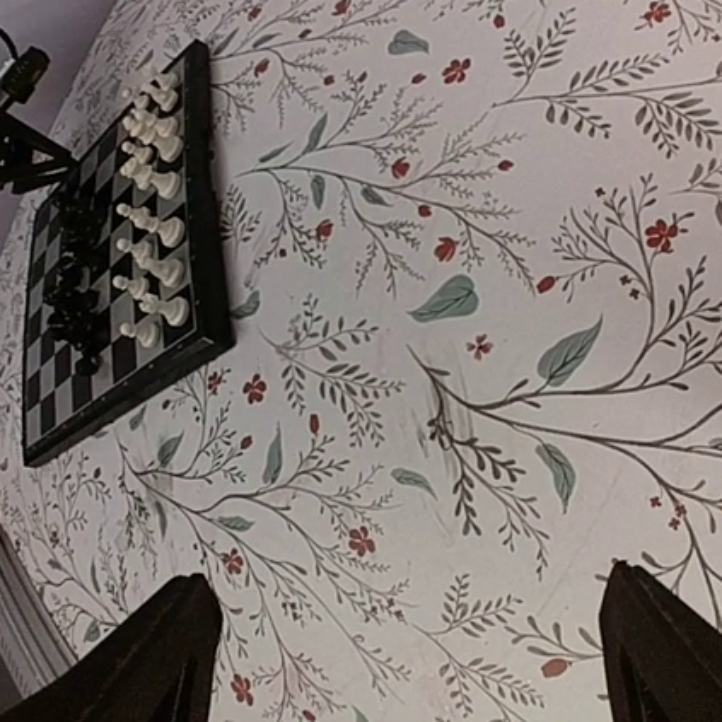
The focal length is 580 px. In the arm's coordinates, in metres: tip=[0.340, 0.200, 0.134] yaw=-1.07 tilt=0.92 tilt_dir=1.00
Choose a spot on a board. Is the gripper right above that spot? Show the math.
Board: pixel (67, 405)
Where the gripper would land: (590, 543)
Error right in the picture ≈ -0.373 m
Error up in the picture ≈ 0.082 m
Picture right, in the arm's axes = (cos(yaw), sin(yaw)) = (cos(-1.07), sin(-1.07)) = (0.480, -0.877)
Picture up, in the arm's axes = (-sin(yaw), cos(yaw)) = (0.877, 0.480)
Move = error right × picture right + error up × picture up = -0.373 × (0.480, -0.877) + 0.082 × (0.877, 0.480) = (-0.107, 0.366) m
Goal = tip + move = (0.340, 0.200) + (-0.107, 0.366) = (0.233, 0.566) m
Distance to move = √((-0.107)² + 0.366²) = 0.381 m
Lined up (within 0.02 m)? 0.381 ≥ 0.02, so no
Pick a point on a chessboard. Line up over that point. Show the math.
Chessboard: pixel (128, 304)
Where the gripper would land: (590, 543)
Error right in the picture ≈ -0.286 m
Error up in the picture ≈ 0.145 m
Picture right, in the arm's axes = (cos(yaw), sin(yaw)) = (cos(-1.07), sin(-1.07)) = (0.480, -0.877)
Picture up, in the arm's axes = (-sin(yaw), cos(yaw)) = (0.877, 0.480)
Move = error right × picture right + error up × picture up = -0.286 × (0.480, -0.877) + 0.145 × (0.877, 0.480) = (-0.010, 0.320) m
Goal = tip + move = (0.340, 0.200) + (-0.010, 0.320) = (0.330, 0.520) m
Distance to move = √((-0.010)² + 0.320²) = 0.320 m
Lined up to begin with (within 0.02 m)? 0.320 ≥ 0.02, so no
